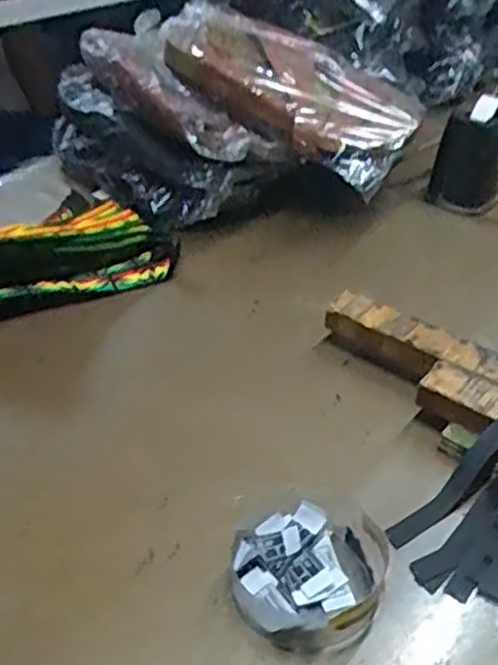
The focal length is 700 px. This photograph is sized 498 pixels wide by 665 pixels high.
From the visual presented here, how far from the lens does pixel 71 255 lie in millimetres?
705

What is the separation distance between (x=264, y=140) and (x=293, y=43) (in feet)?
0.577

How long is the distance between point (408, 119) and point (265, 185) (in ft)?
0.562

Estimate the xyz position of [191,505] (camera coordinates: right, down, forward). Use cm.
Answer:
(-4.1, 12.3, 48.8)

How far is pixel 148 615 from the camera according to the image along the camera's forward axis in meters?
0.426

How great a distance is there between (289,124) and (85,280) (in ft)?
0.864

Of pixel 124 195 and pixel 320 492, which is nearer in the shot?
pixel 320 492

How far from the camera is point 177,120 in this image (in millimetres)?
762

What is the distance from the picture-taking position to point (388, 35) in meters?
0.938

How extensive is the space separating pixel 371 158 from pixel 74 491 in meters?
0.454

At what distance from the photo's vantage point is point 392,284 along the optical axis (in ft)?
2.579

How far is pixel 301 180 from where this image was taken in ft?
2.703

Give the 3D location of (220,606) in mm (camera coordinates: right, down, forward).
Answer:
(-19, 173, 424)

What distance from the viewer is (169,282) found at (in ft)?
2.349

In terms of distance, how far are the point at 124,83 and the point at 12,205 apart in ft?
0.633

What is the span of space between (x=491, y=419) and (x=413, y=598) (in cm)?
15.5

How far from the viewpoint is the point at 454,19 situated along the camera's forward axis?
108.8cm

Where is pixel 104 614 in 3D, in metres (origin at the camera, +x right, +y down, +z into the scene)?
(-0.093, 0.179, 0.431)

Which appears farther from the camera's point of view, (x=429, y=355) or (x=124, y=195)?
(x=124, y=195)

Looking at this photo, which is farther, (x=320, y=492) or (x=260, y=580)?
(x=320, y=492)

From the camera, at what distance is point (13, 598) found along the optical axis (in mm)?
445

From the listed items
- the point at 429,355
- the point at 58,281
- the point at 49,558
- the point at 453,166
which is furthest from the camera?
the point at 453,166

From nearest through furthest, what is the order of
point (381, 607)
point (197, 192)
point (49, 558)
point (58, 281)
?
point (381, 607), point (49, 558), point (58, 281), point (197, 192)
